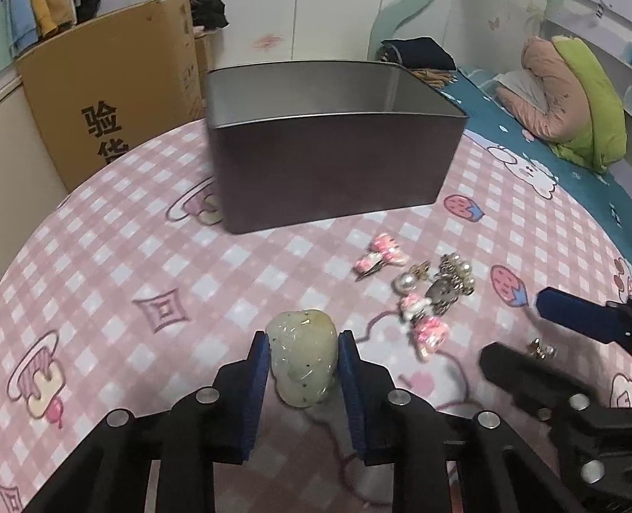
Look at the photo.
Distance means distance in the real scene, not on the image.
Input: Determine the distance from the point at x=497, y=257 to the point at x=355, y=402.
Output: 14.7 cm
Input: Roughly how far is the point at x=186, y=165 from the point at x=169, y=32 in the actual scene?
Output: 57.8 cm
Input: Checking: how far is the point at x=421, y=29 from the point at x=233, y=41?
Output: 92.7 cm
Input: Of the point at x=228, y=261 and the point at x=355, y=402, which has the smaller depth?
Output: The point at x=355, y=402
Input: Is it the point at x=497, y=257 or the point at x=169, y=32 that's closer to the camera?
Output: The point at x=497, y=257
